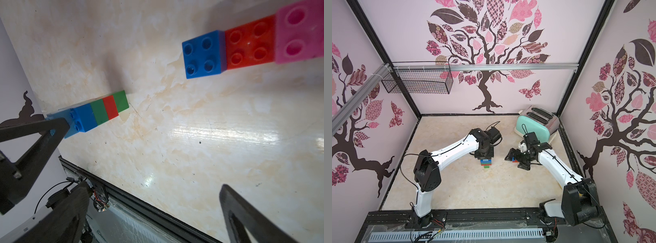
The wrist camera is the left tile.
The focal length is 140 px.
For the fingers to line up with the red brick @ (250, 47), the hand should shift 7.8 centimeters right.
In the camera picture, the jaws need to travel toward the blue brick @ (203, 55) by going up.
Relative to the jaws, the side-to-side position of the blue brick @ (203, 55) is 4.2 centimeters right.
The axial distance from the jaws to the blue brick @ (203, 55) is 6.5 centimeters.
